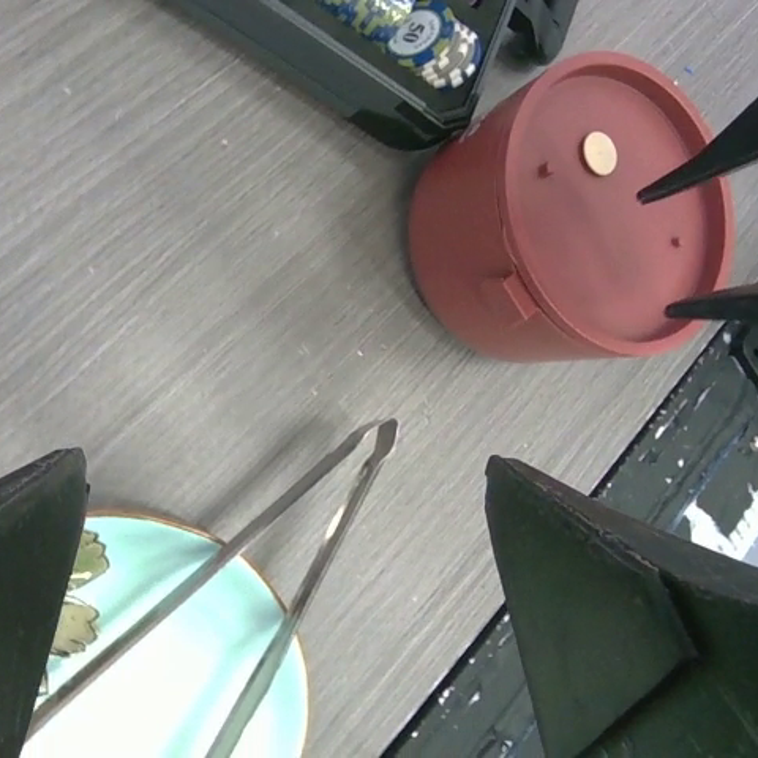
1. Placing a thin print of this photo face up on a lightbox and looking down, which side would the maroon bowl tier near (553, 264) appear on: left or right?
right
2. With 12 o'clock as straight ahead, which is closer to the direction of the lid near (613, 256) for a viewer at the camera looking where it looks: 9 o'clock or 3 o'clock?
3 o'clock
